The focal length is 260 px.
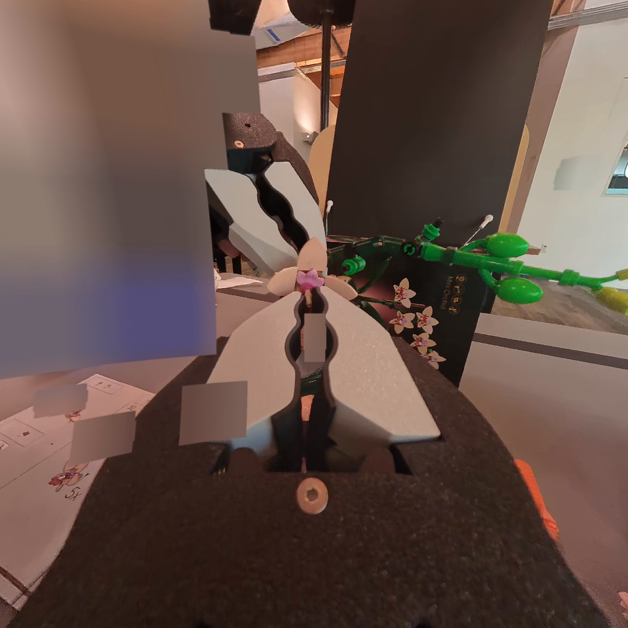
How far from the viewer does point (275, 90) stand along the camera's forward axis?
427.0 centimetres

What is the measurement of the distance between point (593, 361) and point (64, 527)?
731 millimetres

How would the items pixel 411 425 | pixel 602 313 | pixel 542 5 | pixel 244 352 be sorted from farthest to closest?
1. pixel 602 313
2. pixel 542 5
3. pixel 244 352
4. pixel 411 425

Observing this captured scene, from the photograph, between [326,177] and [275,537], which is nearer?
[275,537]

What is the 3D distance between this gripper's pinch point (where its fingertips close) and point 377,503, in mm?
106

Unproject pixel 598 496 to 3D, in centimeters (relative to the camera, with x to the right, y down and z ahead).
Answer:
(25.7, 16.5, 23.8)

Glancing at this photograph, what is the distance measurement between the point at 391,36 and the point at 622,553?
26.64 inches

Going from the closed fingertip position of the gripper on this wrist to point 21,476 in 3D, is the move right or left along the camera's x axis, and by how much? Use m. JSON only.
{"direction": "left", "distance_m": 0.259}

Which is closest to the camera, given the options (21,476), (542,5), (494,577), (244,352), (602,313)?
(494,577)

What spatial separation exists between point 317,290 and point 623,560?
30.5cm

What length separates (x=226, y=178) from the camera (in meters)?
0.159

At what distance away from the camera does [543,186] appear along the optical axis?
3517mm

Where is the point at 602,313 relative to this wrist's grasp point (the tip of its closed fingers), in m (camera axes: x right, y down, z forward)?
(3.017, 0.005, 2.609)

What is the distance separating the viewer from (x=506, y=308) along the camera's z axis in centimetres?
280.1

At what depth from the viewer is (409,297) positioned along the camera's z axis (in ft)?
1.161

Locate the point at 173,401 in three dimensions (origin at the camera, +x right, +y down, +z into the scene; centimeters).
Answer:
(-3.8, 2.4, 7.1)

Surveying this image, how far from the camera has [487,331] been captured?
0.566 metres

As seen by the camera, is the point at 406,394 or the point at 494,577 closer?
the point at 494,577

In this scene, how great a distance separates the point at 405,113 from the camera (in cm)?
42.4

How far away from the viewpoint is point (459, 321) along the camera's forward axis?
1.109 feet

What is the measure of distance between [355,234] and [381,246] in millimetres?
357

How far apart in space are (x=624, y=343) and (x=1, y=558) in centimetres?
91.9

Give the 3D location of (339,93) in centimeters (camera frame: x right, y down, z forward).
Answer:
(41.0, -362.0, 431.7)

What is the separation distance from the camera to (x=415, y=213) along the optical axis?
433mm

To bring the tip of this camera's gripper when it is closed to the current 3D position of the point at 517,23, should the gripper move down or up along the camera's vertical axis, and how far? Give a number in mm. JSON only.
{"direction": "up", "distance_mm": 391}

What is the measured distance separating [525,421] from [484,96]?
45.1cm

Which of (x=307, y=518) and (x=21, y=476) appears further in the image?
(x=21, y=476)
